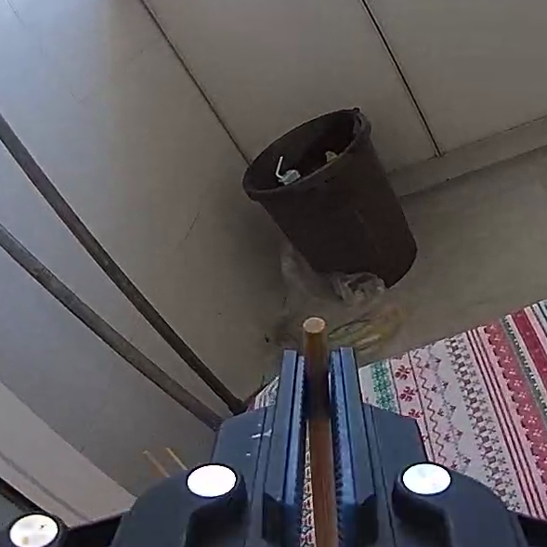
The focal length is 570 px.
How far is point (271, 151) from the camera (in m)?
1.12
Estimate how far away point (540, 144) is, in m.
1.16
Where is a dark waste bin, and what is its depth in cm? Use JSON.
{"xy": [341, 216], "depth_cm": 98.9}
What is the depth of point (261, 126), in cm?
121.9
